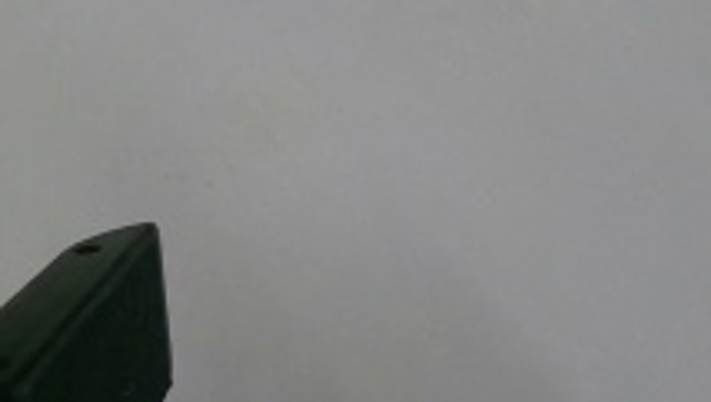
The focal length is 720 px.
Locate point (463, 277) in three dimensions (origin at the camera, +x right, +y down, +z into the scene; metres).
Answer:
(0.033, 0.023, 0.219)

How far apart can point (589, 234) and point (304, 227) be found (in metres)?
0.099

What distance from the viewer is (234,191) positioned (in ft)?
0.690

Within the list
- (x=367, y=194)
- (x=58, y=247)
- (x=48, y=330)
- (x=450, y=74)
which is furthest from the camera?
(x=450, y=74)

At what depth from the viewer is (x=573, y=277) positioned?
231 mm

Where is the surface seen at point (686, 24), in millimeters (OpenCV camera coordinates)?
(148, -79, 318)

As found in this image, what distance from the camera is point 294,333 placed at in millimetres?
195

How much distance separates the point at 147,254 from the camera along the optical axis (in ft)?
0.304

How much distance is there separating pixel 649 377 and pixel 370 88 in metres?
0.129

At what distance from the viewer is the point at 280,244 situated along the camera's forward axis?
206mm

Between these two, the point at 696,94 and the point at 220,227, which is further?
the point at 696,94

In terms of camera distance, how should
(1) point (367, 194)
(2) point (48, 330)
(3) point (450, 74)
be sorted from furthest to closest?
(3) point (450, 74)
(1) point (367, 194)
(2) point (48, 330)

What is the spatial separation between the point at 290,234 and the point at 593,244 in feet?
0.339

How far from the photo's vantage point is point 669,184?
26.5 cm

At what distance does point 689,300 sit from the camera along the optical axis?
241 millimetres

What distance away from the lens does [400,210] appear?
0.735ft

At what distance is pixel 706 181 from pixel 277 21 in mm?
171

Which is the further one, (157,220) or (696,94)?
(696,94)

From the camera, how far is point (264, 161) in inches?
8.58

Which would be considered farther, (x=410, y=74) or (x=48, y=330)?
(x=410, y=74)

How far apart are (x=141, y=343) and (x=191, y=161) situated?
12.6 centimetres

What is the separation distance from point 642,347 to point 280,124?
0.134m

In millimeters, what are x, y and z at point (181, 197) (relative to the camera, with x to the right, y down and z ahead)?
(-49, -1, 205)
